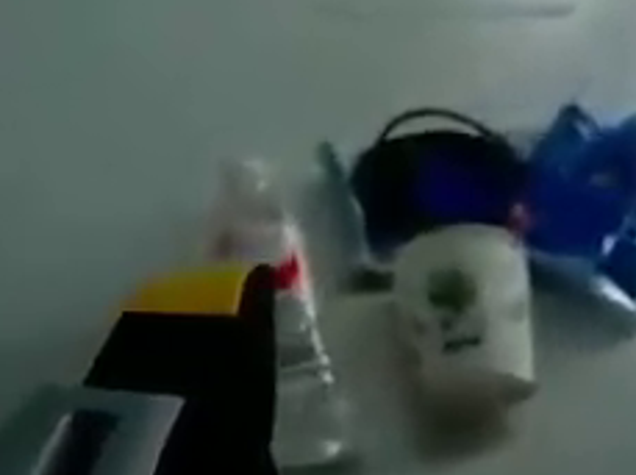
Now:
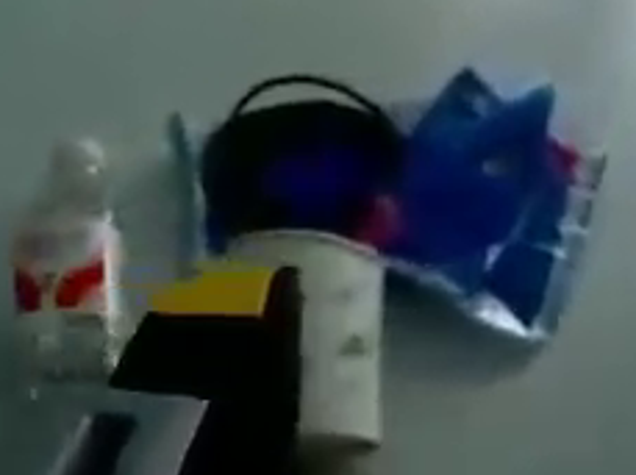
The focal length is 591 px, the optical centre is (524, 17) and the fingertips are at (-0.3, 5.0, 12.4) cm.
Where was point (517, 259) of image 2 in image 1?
[623, 251]
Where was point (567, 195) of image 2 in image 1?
out of view
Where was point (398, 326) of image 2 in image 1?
[541, 298]
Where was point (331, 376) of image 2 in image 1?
[497, 332]
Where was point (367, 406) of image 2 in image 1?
[524, 357]
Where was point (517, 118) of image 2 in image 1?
[615, 141]
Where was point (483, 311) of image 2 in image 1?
[603, 289]
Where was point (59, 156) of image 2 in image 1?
[229, 176]
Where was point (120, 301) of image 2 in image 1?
[315, 290]
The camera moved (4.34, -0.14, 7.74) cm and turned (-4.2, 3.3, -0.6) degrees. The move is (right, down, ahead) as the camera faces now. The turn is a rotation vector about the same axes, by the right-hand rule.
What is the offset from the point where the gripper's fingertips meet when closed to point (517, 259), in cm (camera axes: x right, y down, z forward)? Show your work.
Match in image 1: (623, 251)
Lens distortion: too large to triangulate
Depth ≈ 27.5 cm
Right of the camera ≈ -0.3 cm
Down from the camera ≈ 12.0 cm
From the fingertips = (right, down, depth) - fingertips = (-0.3, 12.0, 27.5) - (-0.3, 5.0, 12.4) = (0.0, 7.0, 15.1) cm
Would the fingertips close on that exact spot? no
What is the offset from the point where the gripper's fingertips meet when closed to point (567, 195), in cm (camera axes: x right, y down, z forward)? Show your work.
Match in image 1: out of view, so can't triangulate
Depth ≈ 32.4 cm
Right of the camera ≈ 2.5 cm
Down from the camera ≈ 10.1 cm
From the fingertips = (right, down, depth) - fingertips = (2.5, 10.1, 32.4) - (-0.3, 5.0, 12.4) = (2.8, 5.1, 20.0) cm
Would the fingertips close on that exact spot? no
